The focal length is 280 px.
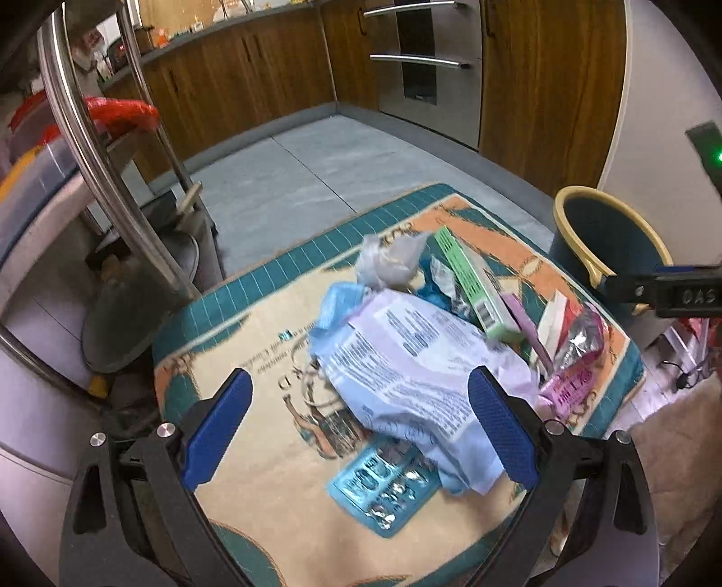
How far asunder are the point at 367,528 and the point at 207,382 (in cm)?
22.0

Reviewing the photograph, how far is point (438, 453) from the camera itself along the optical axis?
15.2 cm

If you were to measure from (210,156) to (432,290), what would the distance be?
1572 millimetres

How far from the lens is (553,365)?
18.9 centimetres

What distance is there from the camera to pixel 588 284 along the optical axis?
0.892 ft

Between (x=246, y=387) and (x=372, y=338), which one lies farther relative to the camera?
(x=372, y=338)

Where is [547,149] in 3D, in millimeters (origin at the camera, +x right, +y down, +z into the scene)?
(493, -382, 524)

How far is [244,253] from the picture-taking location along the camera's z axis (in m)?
0.76

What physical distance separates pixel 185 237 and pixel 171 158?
362mm

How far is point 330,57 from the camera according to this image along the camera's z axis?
3.729 feet

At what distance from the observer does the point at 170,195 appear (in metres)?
0.59

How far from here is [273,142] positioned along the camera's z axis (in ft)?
4.34

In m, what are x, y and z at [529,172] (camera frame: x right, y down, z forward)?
(0.489, -0.352, 0.622)

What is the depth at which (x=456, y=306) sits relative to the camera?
0.816 ft

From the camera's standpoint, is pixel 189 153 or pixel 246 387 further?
pixel 189 153

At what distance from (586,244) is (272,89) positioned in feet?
5.20

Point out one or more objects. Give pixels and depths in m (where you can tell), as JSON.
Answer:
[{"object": "crumpled white printed wrapper", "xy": [406, 357], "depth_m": 0.221}, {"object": "steel rack", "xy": [90, 149]}, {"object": "green box", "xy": [474, 280], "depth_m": 0.234}, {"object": "steel oven", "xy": [424, 59]}, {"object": "red bag", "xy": [120, 113]}, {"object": "teal blister pack", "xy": [384, 490], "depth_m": 0.180}]

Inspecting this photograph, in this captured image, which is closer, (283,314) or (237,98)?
(283,314)
